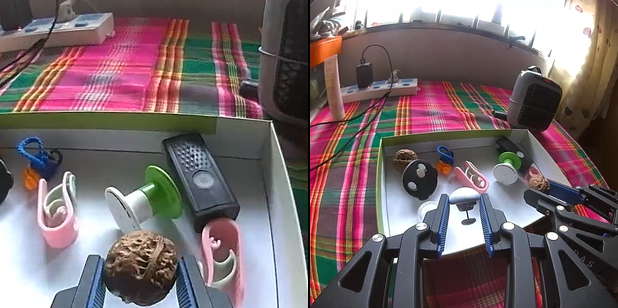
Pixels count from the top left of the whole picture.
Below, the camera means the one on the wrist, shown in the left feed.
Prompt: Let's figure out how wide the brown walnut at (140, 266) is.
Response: 27 millimetres.

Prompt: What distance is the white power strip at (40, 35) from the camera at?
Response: 379 millimetres.

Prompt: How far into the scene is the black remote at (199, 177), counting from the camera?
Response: 172 millimetres.

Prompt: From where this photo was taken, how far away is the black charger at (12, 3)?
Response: 372 millimetres.

